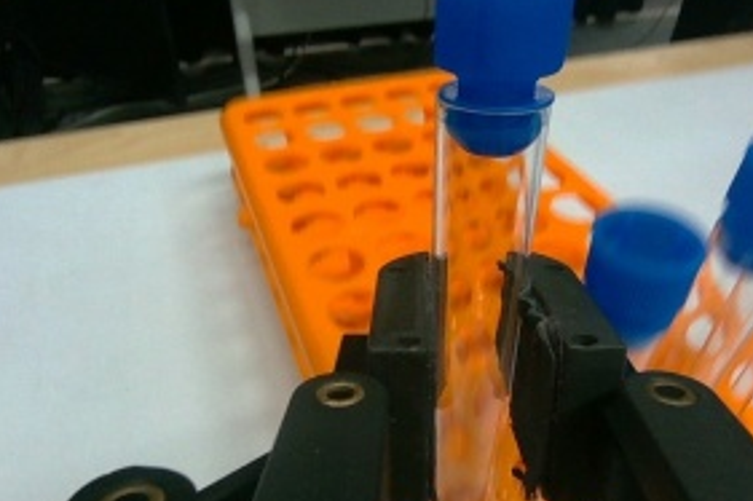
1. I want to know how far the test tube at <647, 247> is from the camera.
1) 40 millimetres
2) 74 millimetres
2
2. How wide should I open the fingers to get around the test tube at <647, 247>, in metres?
0.013 metres
